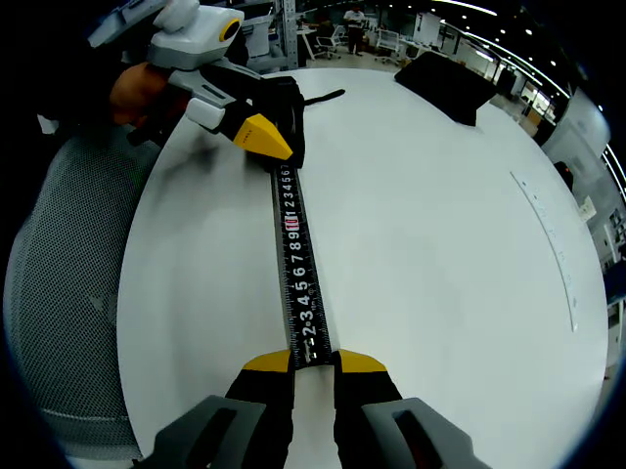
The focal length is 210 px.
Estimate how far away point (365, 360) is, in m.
0.090
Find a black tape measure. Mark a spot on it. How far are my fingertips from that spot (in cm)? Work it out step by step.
Where the fingertips would meet: pixel (321, 341), depth ~ 12.5 cm
Black tape measure: pixel (309, 342), depth ~ 10.8 cm
Forward = object depth - fingertip depth = 10.8 - 12.5 = -1.7 cm
Right of the fingertips ~ -0.7 cm
Down from the fingertips ~ -0.8 cm
Straight-line distance = sqrt(forward**2 + right**2 + down**2) = sqrt((-1.7)**2 + (-0.7)**2 + (-0.8)**2) = 2.0 cm
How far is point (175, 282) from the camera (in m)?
0.146
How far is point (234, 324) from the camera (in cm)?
13.3
